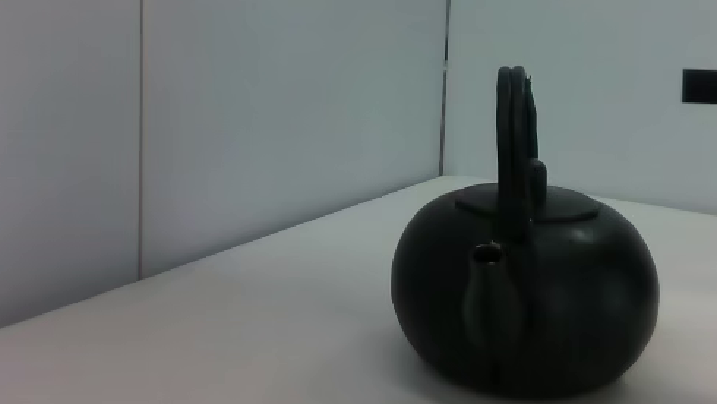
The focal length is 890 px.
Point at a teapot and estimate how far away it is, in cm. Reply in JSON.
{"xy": [526, 281], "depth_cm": 40.0}
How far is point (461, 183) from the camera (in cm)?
89.4
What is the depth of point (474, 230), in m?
0.429
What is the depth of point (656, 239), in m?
0.717
